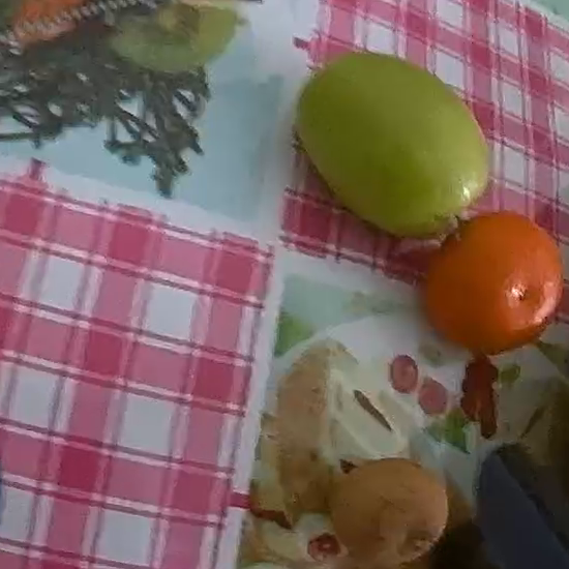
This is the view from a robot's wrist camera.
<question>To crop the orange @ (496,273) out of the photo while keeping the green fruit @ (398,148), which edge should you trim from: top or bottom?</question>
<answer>bottom</answer>
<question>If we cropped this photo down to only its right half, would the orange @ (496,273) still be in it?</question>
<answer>yes</answer>
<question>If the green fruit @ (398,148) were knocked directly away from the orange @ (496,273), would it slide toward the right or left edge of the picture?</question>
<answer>left</answer>
